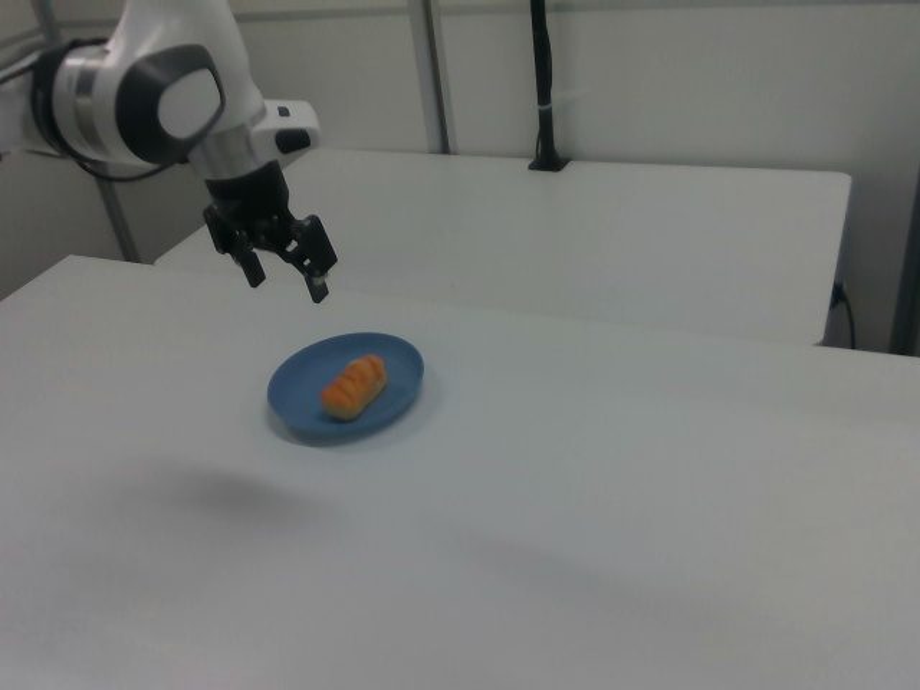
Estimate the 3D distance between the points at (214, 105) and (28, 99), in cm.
15.2
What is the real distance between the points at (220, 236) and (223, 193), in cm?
10.7
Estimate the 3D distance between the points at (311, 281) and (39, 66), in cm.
32.1
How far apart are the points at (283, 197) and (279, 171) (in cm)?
2.6
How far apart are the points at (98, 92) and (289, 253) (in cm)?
26.0
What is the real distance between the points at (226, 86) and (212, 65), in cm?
3.2
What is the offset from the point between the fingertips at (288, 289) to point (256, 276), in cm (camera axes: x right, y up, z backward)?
-3.9, 1.6, -1.4
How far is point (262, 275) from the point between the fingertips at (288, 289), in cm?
4.4
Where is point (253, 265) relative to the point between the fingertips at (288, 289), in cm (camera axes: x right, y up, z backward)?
-4.0, 2.8, -0.6
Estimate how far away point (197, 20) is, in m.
0.739
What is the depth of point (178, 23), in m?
0.728
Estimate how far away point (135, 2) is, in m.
0.723
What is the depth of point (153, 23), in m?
0.716
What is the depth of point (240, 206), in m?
0.857
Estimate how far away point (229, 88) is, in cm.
78.4
